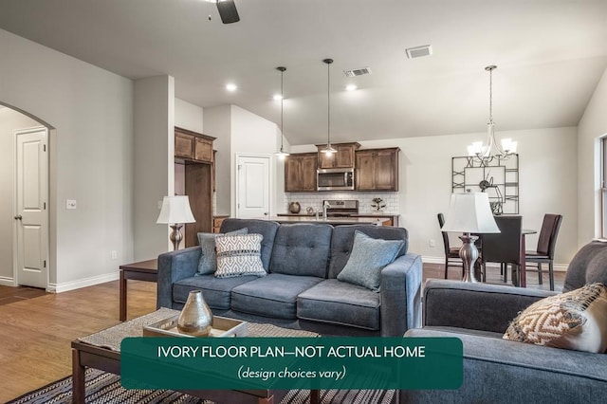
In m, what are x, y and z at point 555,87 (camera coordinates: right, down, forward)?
(3.71, -1.68, 5.00)

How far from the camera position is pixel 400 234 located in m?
2.85

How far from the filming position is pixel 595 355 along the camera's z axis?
1.08 m

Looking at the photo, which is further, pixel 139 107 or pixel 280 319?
pixel 139 107

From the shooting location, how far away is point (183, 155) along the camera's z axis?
5.47 metres

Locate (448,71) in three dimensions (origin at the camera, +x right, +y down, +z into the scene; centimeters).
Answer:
(203, -183, 476)

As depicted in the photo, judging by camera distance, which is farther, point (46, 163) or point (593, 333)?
point (46, 163)

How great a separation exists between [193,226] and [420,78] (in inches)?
182

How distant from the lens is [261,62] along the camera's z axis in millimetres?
4508

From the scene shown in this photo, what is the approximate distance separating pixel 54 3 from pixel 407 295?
13.5 ft

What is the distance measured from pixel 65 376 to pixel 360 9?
3799 mm

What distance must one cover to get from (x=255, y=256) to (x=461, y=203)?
1747mm

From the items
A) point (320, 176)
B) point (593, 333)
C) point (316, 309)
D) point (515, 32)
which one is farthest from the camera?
point (320, 176)

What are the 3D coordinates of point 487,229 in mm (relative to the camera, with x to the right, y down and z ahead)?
(1191, 182, 2203)

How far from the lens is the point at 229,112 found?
256 inches

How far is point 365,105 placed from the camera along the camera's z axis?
603cm

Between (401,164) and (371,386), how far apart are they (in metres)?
5.34

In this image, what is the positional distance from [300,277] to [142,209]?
3.34m

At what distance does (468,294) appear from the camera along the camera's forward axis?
188 cm

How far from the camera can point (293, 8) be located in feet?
10.7

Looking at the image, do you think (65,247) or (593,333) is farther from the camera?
(65,247)

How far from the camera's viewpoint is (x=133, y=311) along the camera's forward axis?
11.6 ft

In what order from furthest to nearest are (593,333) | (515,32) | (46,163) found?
(46,163), (515,32), (593,333)
